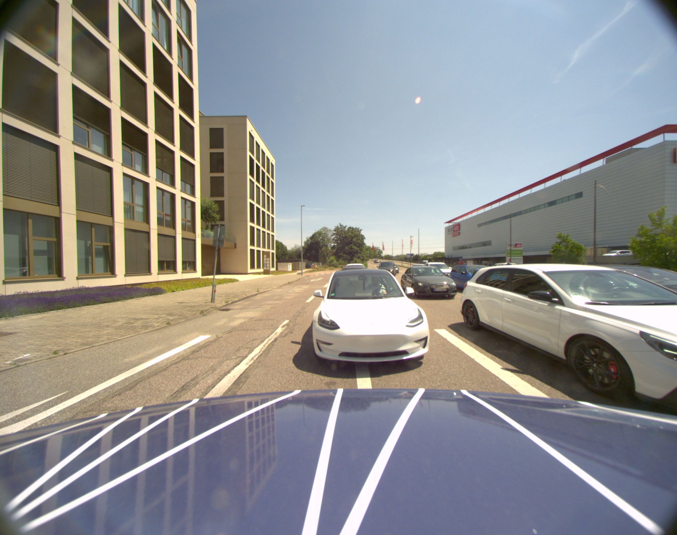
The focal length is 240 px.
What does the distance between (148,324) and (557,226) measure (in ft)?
339

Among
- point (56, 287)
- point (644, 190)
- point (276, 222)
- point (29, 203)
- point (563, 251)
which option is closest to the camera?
point (29, 203)

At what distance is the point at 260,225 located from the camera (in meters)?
40.7

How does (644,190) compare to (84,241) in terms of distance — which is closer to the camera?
(84,241)

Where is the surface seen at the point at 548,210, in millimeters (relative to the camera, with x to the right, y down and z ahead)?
(69842, -18979, 79342)

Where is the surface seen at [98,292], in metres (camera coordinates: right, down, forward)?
(-12.34, 1.29, 12.51)

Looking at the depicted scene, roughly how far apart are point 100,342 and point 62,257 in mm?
10333

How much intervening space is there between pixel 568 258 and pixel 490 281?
45.0 metres

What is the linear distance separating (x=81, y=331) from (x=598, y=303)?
38.3 ft

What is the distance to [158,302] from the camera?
448 inches

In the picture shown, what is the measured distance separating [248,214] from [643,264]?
4849 centimetres

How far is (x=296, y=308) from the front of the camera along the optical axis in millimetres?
9633

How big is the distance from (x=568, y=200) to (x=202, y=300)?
328 ft

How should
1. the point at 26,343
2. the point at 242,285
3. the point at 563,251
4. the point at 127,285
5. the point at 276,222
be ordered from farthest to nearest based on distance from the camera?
the point at 276,222 → the point at 563,251 → the point at 242,285 → the point at 127,285 → the point at 26,343

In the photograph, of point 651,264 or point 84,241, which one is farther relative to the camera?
point 651,264

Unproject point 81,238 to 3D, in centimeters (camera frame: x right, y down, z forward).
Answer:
(-1422, -158, 1345)

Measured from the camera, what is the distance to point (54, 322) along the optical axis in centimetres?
750

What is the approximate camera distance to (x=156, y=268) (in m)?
18.0

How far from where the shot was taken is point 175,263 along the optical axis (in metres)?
20.2

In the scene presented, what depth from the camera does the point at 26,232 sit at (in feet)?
40.3

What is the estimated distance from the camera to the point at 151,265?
1755 centimetres

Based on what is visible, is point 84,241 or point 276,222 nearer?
point 84,241

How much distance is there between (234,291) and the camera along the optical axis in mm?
16074
